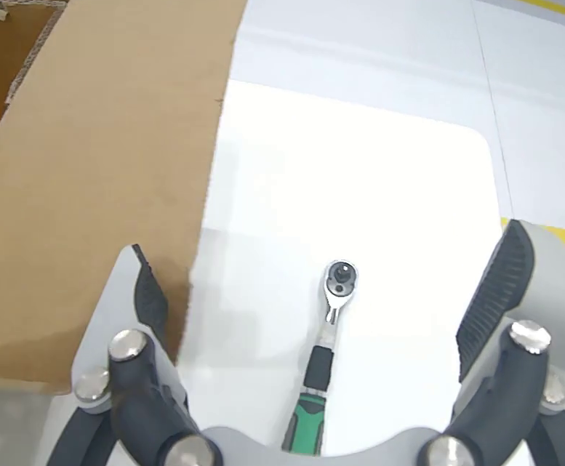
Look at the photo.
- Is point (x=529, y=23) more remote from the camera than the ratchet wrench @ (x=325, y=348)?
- Yes.
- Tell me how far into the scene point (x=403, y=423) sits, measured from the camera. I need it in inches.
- 11.2 inches.
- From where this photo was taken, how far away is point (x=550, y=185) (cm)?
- 116.7 centimetres.
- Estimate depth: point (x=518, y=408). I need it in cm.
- 6.0 centimetres.
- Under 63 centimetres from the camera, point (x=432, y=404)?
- Yes.
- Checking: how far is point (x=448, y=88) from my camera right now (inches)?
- 53.4 inches.
